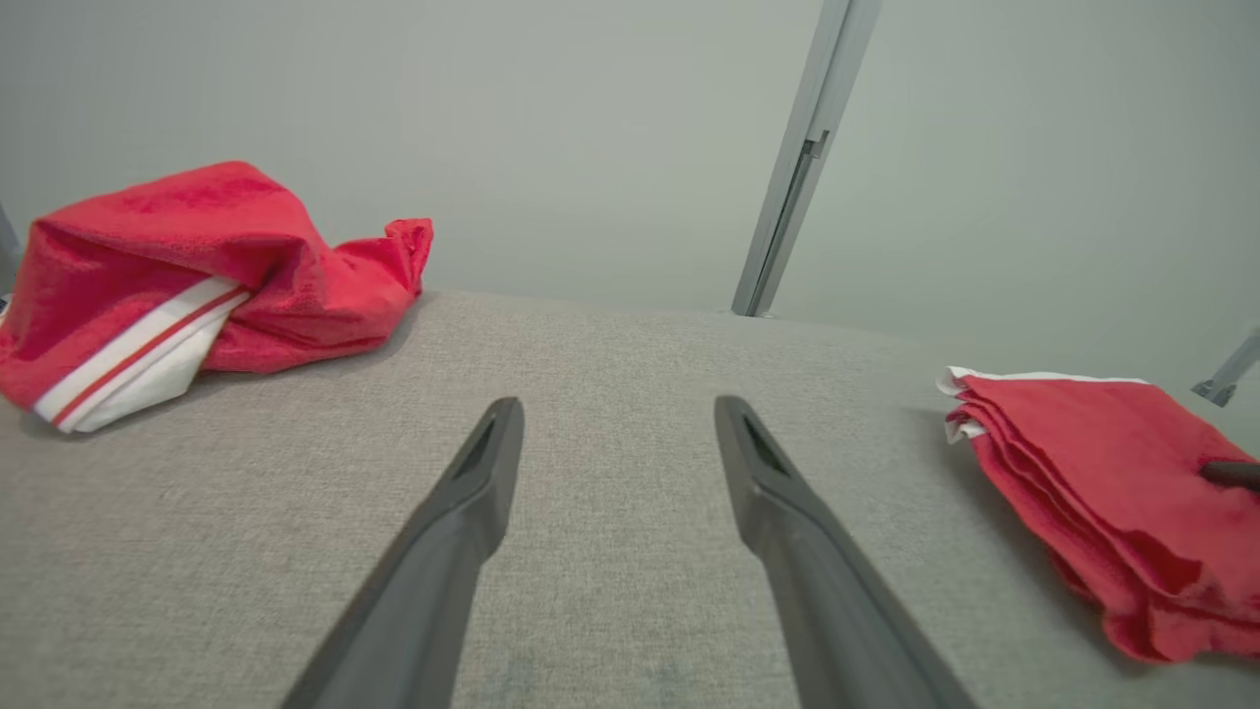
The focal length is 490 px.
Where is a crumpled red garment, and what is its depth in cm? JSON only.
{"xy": [186, 275], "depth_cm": 21.8}
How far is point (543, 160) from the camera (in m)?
0.594
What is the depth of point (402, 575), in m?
0.061
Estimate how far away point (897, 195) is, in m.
0.670
